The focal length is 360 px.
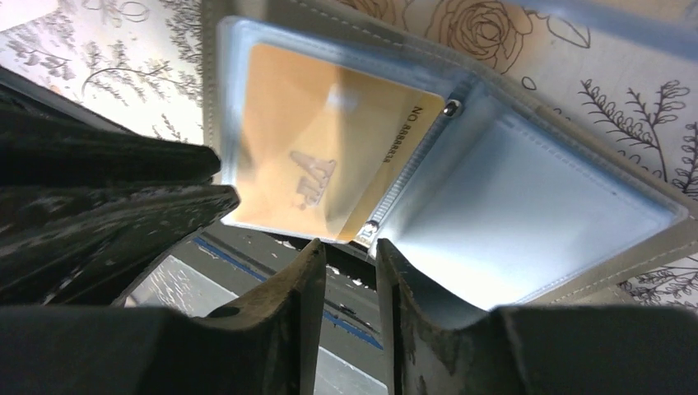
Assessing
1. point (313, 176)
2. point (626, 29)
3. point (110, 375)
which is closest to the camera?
point (110, 375)

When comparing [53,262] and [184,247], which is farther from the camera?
[184,247]

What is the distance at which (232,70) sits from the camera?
94 mm

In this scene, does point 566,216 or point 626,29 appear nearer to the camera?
point 626,29

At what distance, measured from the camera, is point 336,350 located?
290 millimetres

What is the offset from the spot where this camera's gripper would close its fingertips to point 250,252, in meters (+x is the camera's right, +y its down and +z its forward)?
(-0.073, 0.018, 0.109)

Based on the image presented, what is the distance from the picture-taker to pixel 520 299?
0.140 m

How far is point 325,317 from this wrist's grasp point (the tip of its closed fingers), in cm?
12.9

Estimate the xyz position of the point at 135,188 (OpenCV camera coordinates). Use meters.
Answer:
(-0.056, -0.004, 0.091)

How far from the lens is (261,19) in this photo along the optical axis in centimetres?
8.6

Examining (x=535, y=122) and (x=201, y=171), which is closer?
(x=535, y=122)

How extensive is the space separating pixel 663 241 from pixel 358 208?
10.0 cm

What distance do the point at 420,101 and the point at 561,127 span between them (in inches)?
1.62

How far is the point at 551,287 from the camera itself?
0.428ft

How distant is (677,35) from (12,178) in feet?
0.510

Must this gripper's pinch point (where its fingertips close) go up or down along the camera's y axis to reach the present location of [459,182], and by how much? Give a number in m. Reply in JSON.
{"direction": "up", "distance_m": 0.025}

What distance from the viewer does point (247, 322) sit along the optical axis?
0.064m

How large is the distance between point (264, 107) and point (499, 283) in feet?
0.358

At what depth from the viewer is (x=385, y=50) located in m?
0.097

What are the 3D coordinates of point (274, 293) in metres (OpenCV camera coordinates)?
(-0.019, 0.023, 0.089)

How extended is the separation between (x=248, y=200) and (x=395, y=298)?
0.240ft

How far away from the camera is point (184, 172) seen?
115 mm

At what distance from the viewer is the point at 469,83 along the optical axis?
0.333 feet

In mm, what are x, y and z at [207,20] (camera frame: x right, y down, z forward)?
(-58, -73, 142)

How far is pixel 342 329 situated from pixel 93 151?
0.205m

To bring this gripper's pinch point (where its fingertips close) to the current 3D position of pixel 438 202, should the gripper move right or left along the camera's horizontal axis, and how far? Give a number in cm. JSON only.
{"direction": "right", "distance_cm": 3.2}

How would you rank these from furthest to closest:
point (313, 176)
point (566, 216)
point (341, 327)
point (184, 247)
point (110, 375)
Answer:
point (184, 247) > point (341, 327) > point (313, 176) > point (566, 216) > point (110, 375)
